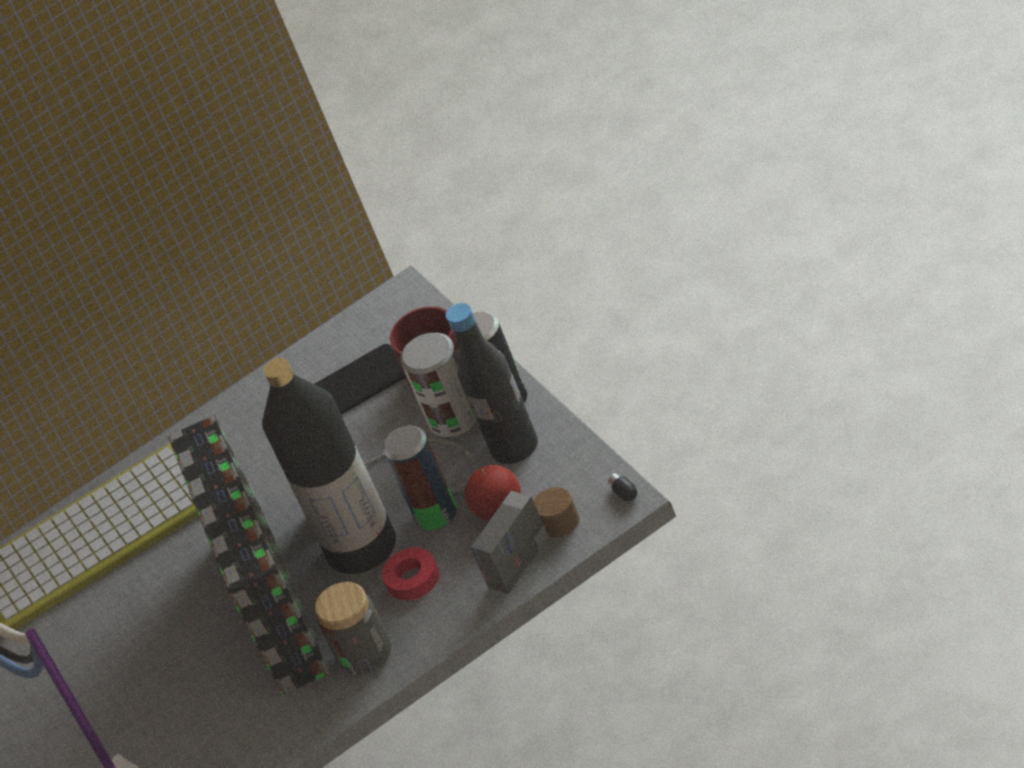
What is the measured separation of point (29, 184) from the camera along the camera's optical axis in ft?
14.279

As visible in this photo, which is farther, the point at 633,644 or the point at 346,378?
the point at 633,644

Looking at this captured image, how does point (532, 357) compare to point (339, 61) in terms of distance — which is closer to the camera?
point (532, 357)

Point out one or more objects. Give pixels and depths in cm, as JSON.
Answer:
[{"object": "plug", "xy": [623, 487], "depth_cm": 416.8}, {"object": "phone", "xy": [363, 378], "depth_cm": 444.0}]

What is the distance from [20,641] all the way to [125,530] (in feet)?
1.449

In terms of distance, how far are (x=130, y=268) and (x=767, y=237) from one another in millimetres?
1260

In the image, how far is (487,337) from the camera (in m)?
4.245

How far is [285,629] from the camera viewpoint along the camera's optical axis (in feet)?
13.318

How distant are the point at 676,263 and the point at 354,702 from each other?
1514 mm

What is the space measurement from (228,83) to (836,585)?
1.124 m

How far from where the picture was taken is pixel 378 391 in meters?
4.422

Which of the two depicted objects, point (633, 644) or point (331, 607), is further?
point (633, 644)

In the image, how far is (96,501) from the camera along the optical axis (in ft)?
14.485

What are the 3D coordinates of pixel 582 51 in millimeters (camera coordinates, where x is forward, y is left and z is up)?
(5841, -115, 541)

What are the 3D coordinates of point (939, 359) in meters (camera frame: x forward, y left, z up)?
(5.140, -0.612, 0.035)

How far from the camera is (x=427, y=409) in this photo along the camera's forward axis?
430.5cm

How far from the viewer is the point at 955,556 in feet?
16.005

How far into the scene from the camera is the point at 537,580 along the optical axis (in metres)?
4.136
